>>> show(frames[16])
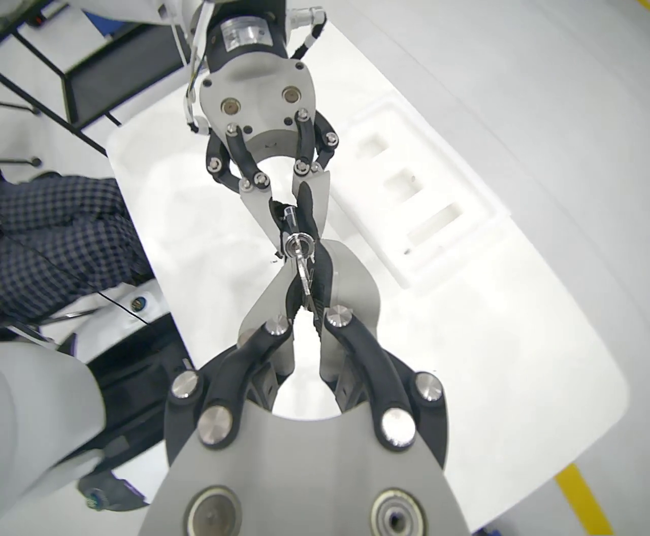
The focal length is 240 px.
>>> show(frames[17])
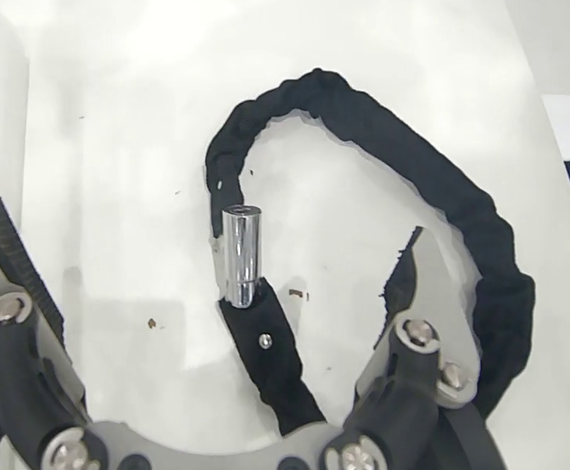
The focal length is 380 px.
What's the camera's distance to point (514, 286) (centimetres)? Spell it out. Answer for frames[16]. Thirty-eight centimetres
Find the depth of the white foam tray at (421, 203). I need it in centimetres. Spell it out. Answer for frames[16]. Forty centimetres
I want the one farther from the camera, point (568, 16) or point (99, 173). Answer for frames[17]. Point (568, 16)
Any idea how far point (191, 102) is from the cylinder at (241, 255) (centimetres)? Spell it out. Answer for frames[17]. Twelve centimetres
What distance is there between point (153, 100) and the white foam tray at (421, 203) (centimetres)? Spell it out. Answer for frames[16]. One hundred fifty-nine centimetres
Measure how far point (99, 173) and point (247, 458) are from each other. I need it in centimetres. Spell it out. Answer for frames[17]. Nineteen centimetres
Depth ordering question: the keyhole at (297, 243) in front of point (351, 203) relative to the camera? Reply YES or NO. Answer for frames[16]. YES
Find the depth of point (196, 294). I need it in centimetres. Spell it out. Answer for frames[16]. Forty-four centimetres
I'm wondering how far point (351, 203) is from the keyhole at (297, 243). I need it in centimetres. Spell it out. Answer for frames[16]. Twenty-nine centimetres
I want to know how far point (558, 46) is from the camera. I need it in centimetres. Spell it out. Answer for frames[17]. One hundred thirty-six centimetres
